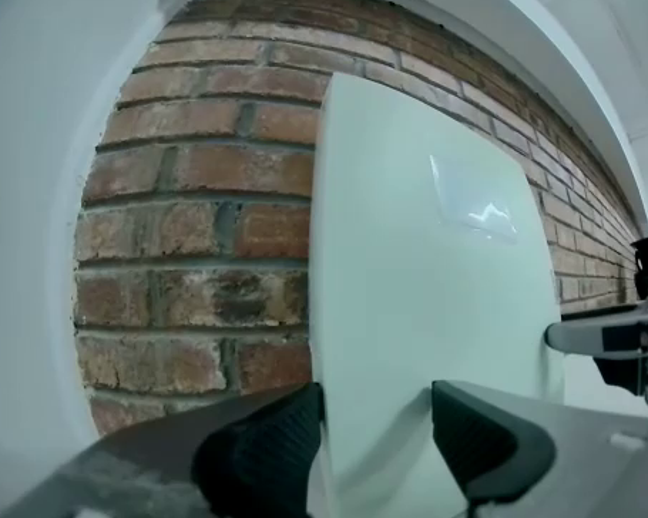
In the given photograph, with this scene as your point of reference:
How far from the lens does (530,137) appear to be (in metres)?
0.29

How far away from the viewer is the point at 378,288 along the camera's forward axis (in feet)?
0.31

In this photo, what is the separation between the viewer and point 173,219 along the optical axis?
6.93 inches

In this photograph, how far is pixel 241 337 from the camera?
0.566 ft

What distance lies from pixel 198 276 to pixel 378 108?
0.18 m

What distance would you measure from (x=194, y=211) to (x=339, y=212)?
145 mm

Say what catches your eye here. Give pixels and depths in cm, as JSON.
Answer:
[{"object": "slab", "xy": [409, 291], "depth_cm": 9.6}]

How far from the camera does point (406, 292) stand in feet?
0.31

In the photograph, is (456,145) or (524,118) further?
(524,118)

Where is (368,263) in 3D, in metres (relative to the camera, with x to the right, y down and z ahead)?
(0.020, 0.002, 0.097)

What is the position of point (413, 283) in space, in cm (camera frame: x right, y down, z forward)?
(4.3, 1.2, 9.7)

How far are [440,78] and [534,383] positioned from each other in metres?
0.42

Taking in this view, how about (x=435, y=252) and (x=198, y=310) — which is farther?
(x=198, y=310)

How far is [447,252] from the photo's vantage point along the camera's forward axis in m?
0.10

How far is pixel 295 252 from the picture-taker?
0.19 meters

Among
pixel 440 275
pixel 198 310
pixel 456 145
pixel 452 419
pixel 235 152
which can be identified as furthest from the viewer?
pixel 235 152

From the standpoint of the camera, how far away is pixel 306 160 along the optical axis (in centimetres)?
20.2

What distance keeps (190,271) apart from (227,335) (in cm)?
6.1
